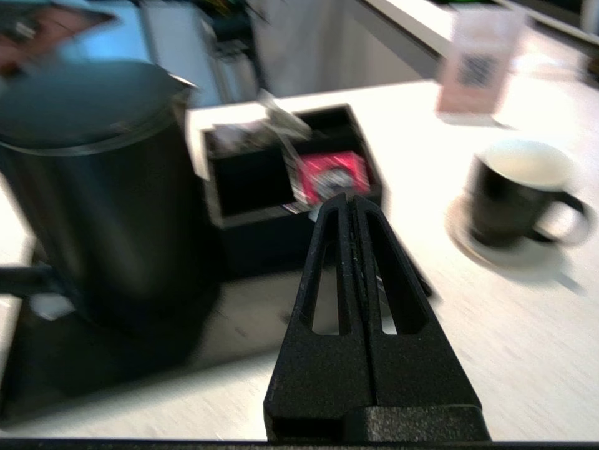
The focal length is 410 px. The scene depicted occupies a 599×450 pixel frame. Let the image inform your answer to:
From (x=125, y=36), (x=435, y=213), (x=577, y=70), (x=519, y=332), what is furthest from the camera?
(x=125, y=36)

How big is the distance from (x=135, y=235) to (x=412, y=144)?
408 millimetres

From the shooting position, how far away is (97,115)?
10.16 inches

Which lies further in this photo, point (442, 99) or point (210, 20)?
point (210, 20)

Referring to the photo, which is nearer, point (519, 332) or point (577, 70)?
point (519, 332)

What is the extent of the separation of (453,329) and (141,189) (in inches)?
11.21

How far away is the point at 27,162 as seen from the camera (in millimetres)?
247

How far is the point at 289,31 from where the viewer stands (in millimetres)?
1590

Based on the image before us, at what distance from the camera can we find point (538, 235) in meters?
0.401

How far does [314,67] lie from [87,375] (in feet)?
5.396

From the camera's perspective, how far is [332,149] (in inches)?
17.08

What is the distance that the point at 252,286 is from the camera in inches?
15.29

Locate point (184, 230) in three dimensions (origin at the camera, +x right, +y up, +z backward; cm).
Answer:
(-9.2, -0.5, -32.9)

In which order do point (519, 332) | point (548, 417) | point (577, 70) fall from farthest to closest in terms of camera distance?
1. point (577, 70)
2. point (519, 332)
3. point (548, 417)

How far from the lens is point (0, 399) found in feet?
1.016

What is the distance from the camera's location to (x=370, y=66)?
129.3cm

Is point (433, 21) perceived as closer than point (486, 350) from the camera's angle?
No

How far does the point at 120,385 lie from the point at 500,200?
14.60 inches

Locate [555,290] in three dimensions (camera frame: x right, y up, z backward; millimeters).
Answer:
(252, -65, -387)

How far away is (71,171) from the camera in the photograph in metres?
0.253

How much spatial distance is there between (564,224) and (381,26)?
90.5cm

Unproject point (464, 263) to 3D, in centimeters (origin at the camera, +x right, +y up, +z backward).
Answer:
(17.1, -4.0, -41.4)

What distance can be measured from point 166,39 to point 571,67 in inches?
56.87
